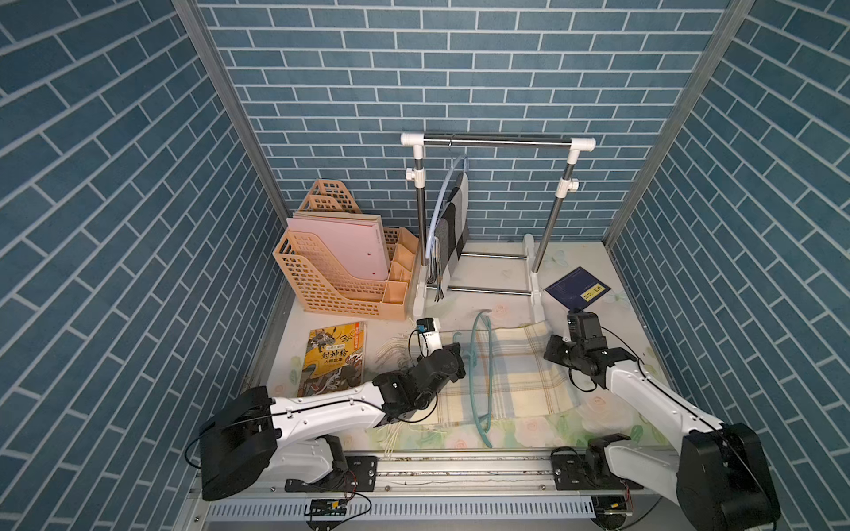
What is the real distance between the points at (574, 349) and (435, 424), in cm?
38.8
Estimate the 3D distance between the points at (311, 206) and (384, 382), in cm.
64.1
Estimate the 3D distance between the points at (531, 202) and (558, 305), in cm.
36.7
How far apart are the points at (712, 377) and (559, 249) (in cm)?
59.4
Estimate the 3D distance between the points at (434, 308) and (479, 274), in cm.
21.0
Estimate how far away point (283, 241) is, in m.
0.87
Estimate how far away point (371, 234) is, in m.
0.87
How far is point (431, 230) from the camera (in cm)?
74.4
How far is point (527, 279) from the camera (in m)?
1.10
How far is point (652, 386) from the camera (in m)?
0.54
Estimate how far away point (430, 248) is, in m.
0.74
